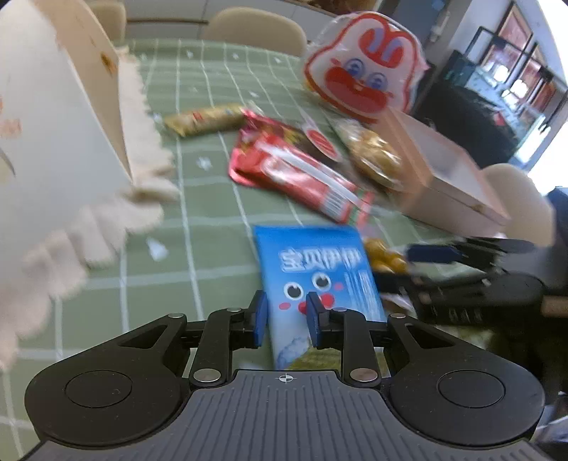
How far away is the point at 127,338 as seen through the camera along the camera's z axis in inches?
2.82

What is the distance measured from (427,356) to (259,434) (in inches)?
2.02

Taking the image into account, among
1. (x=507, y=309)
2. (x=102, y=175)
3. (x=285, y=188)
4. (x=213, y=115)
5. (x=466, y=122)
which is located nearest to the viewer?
(x=507, y=309)

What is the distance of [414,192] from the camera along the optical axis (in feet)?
0.961

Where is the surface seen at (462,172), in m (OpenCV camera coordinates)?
(0.353, -0.124, 0.432)

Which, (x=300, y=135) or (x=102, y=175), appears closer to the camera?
(x=102, y=175)

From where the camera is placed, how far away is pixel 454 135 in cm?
179.1

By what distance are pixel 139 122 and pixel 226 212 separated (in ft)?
0.551

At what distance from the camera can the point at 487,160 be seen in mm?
1548

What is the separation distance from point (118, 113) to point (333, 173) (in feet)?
0.854

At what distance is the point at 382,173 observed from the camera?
0.290 metres

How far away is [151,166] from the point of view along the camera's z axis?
0.718ft

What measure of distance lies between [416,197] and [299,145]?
0.155 m

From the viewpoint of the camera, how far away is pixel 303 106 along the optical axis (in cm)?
43.0

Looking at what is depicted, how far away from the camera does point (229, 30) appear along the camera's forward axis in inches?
28.82

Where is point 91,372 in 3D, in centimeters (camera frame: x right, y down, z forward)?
(-5.3, 3.8, 5.1)

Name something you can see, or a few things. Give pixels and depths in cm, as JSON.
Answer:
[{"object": "blue snack packet", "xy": [321, 262], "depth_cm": 18.7}]

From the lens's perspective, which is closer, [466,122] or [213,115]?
[213,115]
